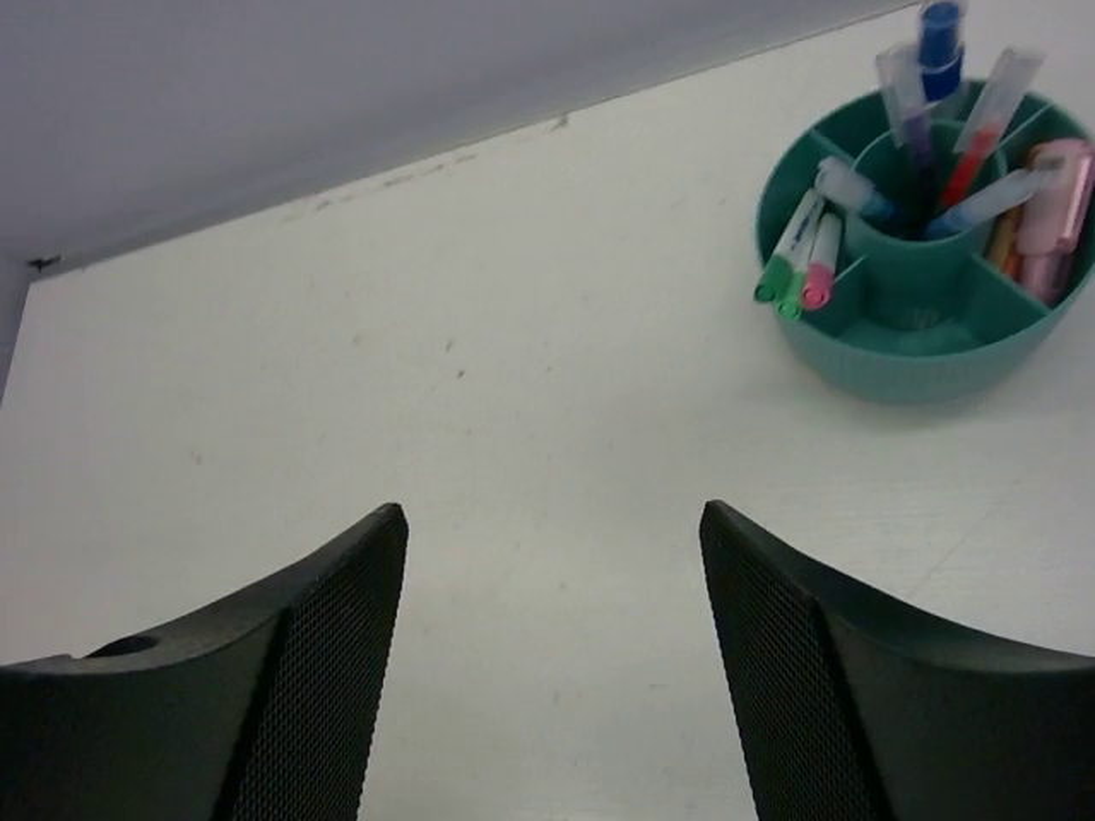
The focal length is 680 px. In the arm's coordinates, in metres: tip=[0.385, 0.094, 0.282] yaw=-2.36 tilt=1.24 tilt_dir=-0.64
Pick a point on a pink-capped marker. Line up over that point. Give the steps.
Pink-capped marker: pixel (827, 247)
Spot straight below the gripper: (740, 592)
Offset right in the picture ≈ 0.069 m
Offset up in the picture ≈ 0.156 m
Picture right, in the arm's axes = (cos(yaw), sin(yaw)) = (cos(-2.36), sin(-2.36)) = (-0.710, -0.704)
Picture up, in the arm's axes = (-sin(yaw), cos(yaw)) = (0.704, -0.710)
Move = offset right · picture right + offset up · picture up = 0.069 · (-0.710, -0.704) + 0.156 · (0.704, -0.710) = (0.061, -0.159) m
Target = tip + move = (0.385, 0.094) + (0.061, -0.159) = (0.446, -0.065) m
Length of the move = √(0.061² + (-0.159)²) = 0.170 m
Lined up before moving (within 0.02 m)? 0.170 ≥ 0.02, so no
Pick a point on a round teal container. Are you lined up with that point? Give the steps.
Round teal container: pixel (921, 324)
Spot straight below the gripper: (740, 592)
Offset right in the picture ≈ 0.110 m
Offset up in the picture ≈ 0.131 m
Picture right, in the arm's axes = (cos(yaw), sin(yaw)) = (cos(-2.36), sin(-2.36)) = (-0.710, -0.704)
Picture up, in the arm's axes = (-sin(yaw), cos(yaw)) = (0.704, -0.710)
Move = offset right · picture right + offset up · picture up = 0.110 · (-0.710, -0.704) + 0.131 · (0.704, -0.710) = (0.014, -0.170) m
Target = tip + move = (0.385, 0.094) + (0.014, -0.170) = (0.399, -0.076) m
Length of the move = √(0.014² + (-0.170)²) = 0.171 m
Lined up (within 0.02 m)? 0.171 ≥ 0.02, so no
